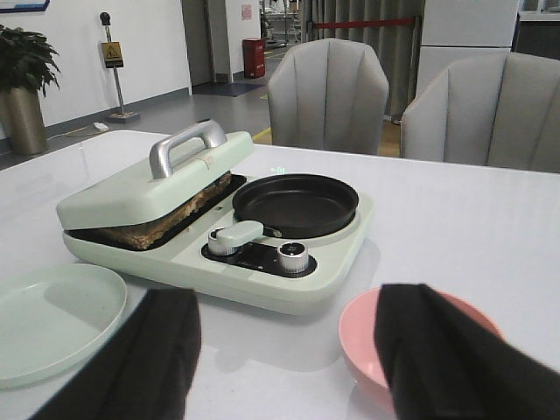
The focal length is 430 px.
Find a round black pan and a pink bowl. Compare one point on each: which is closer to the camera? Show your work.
Round black pan: at (302, 206), depth ≈ 58.5 cm
Pink bowl: at (356, 321), depth ≈ 38.6 cm
Comparison: 38.6 < 58.5
Closer to the camera: pink bowl
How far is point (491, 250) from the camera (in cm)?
57.7
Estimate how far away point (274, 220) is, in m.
0.54
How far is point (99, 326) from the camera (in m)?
0.45
